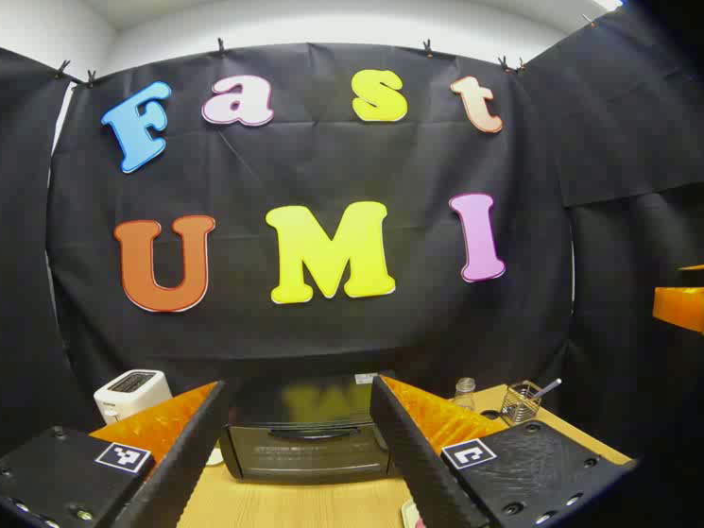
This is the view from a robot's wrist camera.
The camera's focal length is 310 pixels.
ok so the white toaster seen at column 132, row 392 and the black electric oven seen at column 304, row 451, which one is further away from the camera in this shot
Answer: The white toaster.
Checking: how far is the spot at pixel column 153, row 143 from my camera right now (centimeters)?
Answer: 66.9cm.
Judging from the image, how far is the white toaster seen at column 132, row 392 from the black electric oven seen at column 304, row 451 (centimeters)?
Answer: 38.6cm.
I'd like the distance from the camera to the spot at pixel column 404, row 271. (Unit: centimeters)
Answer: 81.1cm.
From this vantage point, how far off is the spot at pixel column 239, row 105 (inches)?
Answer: 28.6in.
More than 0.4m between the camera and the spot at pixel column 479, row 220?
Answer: Yes.
